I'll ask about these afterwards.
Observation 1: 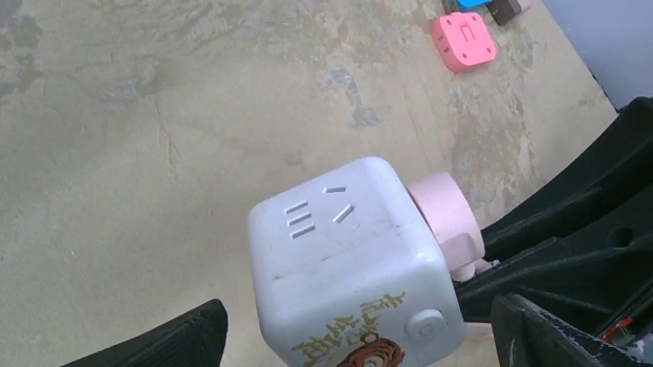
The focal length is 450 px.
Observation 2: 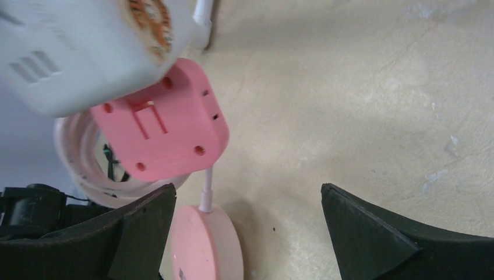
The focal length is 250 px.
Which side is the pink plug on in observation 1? right
